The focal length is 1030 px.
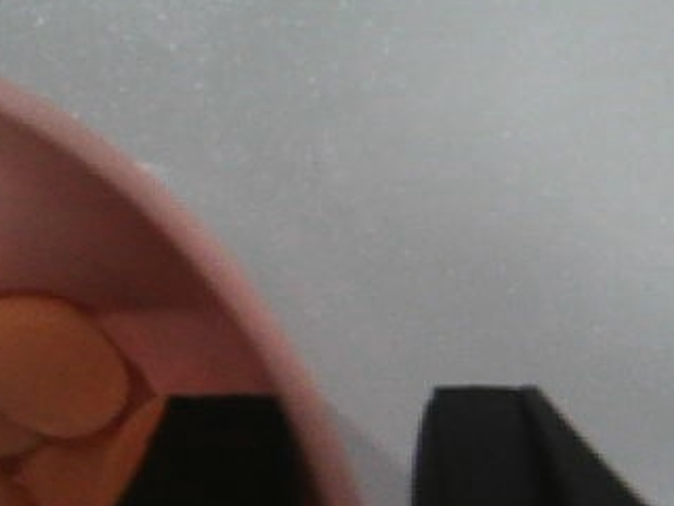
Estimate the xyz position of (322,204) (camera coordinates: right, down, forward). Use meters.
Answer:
(-0.002, -0.007, 0.159)

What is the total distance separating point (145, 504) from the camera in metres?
0.094

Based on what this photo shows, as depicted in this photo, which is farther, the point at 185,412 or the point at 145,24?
the point at 145,24

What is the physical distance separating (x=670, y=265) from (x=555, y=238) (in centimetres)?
1.7

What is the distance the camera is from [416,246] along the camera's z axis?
15.7 cm

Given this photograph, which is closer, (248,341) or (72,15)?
(248,341)

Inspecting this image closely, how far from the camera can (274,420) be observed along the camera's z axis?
0.108 m

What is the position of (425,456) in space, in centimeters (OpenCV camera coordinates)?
(0.9, 2.0, 10.5)

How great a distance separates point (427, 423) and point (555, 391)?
0.051 m

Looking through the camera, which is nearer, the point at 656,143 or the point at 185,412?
the point at 185,412

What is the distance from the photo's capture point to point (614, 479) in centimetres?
9.6

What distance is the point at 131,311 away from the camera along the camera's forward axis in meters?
0.145

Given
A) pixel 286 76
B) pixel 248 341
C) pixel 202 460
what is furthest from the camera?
pixel 286 76

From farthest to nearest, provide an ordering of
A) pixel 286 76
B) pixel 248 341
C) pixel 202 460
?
pixel 286 76 > pixel 248 341 > pixel 202 460

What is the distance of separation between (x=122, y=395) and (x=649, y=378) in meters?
0.076

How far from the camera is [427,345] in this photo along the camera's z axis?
0.156 meters

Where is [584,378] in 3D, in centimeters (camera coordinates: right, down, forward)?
(3.6, 1.8, 15.4)

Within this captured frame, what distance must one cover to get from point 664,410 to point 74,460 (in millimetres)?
85

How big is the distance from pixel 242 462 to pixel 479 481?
22 millimetres

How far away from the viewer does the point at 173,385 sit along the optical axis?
148 mm

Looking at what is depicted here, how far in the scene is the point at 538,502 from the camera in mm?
95

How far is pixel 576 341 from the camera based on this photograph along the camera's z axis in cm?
15.4

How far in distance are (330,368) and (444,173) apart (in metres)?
0.034
